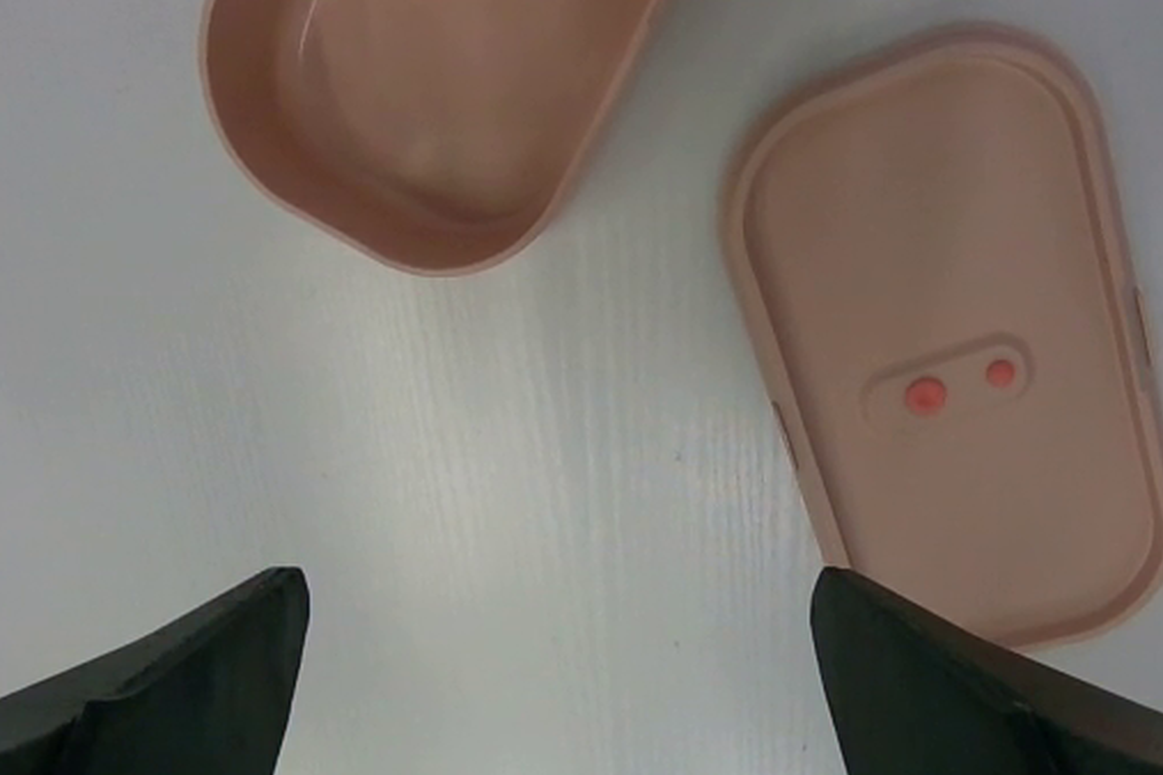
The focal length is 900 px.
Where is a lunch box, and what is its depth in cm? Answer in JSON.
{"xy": [420, 72], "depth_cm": 25.6}
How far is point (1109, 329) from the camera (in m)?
0.248
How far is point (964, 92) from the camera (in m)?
0.234
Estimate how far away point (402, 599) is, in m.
0.326
